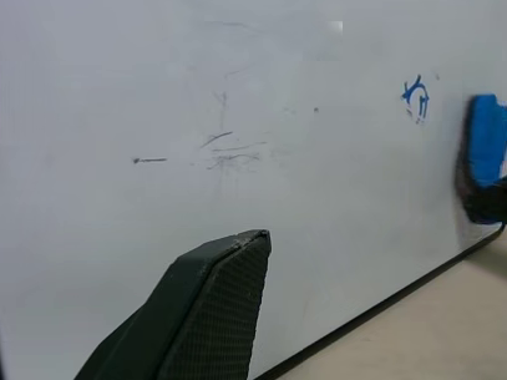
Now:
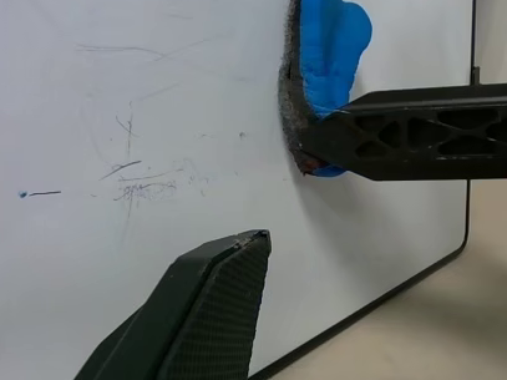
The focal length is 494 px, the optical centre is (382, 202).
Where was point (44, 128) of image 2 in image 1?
[154, 98]
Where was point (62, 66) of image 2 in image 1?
[171, 40]
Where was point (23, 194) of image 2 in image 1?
[136, 160]
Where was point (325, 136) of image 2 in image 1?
moved
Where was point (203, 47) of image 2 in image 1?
[287, 26]
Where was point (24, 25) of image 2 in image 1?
[142, 0]
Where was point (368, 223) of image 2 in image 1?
[419, 202]
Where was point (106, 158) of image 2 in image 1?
[203, 129]
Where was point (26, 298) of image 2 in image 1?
[134, 257]
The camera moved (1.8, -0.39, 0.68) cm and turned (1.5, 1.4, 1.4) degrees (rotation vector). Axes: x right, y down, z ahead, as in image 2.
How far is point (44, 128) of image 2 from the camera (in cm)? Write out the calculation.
In image 1: (154, 98)
Lens distortion: too large to triangulate
Depth ≈ 10.9 cm
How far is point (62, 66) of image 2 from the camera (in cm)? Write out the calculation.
In image 1: (171, 40)
Lens distortion: too large to triangulate
Depth ≈ 11.0 cm
